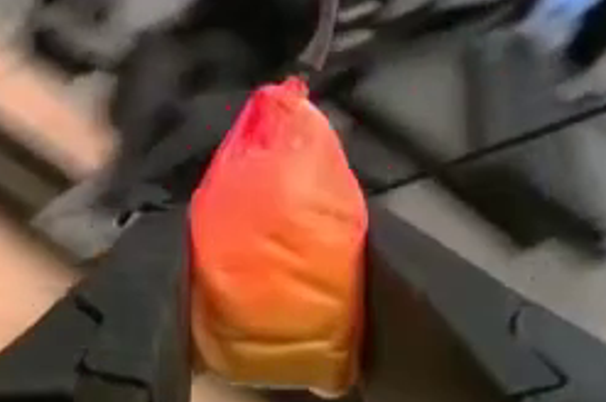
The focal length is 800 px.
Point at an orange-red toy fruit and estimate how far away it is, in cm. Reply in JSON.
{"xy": [276, 241], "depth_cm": 8.7}
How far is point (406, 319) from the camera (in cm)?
8.1
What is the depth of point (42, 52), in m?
0.392
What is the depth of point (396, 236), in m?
0.093
